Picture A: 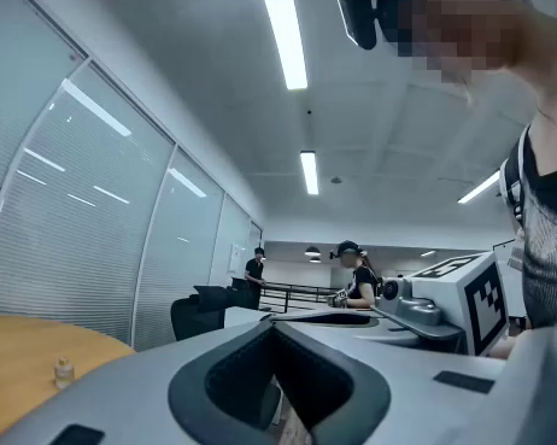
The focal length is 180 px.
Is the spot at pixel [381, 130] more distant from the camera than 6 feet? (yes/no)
yes
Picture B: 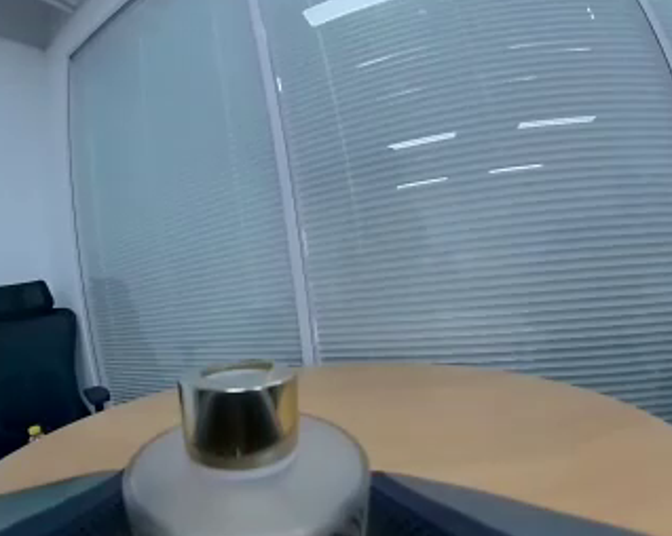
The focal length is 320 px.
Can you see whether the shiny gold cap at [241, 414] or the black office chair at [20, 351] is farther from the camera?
the black office chair
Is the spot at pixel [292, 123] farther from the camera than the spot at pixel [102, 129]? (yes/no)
no
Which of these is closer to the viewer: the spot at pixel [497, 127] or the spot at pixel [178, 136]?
the spot at pixel [497, 127]
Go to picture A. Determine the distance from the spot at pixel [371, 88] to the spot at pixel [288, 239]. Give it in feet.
11.0 feet
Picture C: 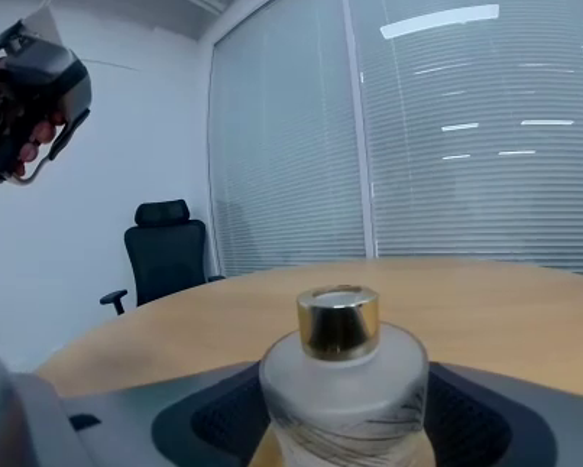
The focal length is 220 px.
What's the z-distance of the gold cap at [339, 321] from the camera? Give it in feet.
0.2 feet
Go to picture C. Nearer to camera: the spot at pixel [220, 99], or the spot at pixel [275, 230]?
the spot at pixel [275, 230]
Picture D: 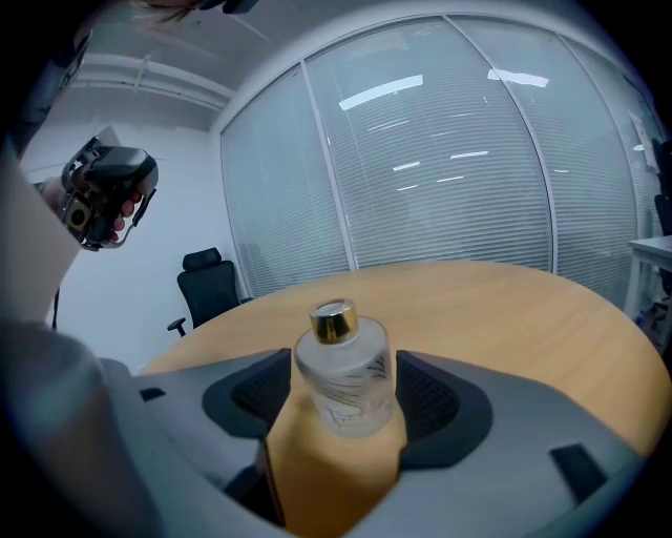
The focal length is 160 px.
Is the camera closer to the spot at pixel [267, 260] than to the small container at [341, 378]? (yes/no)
no
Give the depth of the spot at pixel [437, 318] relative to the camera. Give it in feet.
0.7 feet
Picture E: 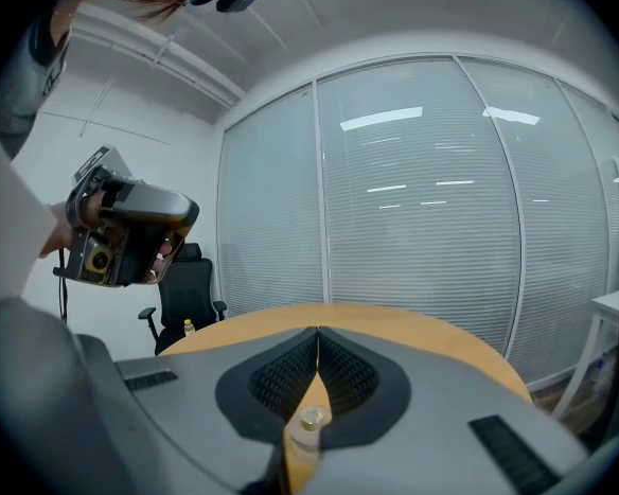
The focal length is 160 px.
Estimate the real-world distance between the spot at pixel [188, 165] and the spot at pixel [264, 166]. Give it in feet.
3.2 feet
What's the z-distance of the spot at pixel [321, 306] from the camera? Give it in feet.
2.6 feet
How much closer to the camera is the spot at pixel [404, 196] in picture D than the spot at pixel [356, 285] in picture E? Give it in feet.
0.5 feet
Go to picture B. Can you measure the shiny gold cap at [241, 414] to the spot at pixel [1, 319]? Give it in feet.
5.3 feet
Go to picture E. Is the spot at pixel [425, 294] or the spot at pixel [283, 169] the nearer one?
the spot at pixel [425, 294]
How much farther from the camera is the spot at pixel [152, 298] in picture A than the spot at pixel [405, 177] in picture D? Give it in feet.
2.3 feet
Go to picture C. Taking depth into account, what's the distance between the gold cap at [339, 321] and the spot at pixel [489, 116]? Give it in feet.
2.8 feet
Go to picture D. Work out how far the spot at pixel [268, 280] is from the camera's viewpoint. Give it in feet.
4.0 feet
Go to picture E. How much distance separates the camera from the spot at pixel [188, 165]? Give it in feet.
4.4 feet
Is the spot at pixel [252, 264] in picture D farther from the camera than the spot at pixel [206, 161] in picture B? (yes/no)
yes
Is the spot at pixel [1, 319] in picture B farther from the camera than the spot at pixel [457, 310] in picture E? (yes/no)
yes
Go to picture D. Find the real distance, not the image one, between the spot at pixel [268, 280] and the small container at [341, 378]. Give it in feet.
4.2 feet
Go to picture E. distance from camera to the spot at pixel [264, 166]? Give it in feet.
3.7 feet
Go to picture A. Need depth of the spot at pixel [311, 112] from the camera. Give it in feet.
8.4 feet
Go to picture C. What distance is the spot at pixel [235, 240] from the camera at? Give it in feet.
4.4 feet
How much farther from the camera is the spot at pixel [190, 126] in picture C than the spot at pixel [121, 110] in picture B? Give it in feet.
1.7 feet
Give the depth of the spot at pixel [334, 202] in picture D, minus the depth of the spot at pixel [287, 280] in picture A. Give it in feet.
-14.3 feet
